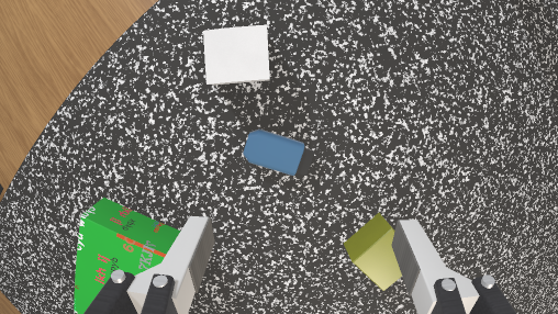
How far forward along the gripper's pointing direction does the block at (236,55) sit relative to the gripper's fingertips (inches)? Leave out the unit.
3.7
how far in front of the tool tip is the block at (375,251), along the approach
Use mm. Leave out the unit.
81
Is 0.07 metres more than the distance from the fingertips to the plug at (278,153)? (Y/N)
N.
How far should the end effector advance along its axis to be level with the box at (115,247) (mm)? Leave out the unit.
55
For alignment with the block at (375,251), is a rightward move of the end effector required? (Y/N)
Y.
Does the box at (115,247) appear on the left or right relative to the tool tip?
left
